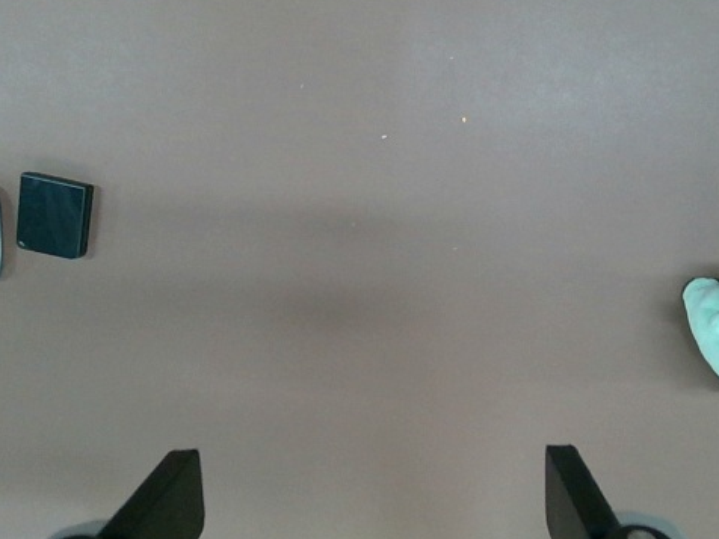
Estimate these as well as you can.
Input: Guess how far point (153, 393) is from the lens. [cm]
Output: Approximately 70.3 centimeters
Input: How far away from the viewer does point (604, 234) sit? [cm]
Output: Approximately 58.0 centimeters
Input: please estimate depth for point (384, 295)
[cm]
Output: Approximately 63.2 centimeters
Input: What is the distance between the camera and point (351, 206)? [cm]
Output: Approximately 61.5 centimeters
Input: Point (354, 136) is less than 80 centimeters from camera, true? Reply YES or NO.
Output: YES
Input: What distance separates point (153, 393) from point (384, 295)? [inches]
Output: Approximately 11.7 inches
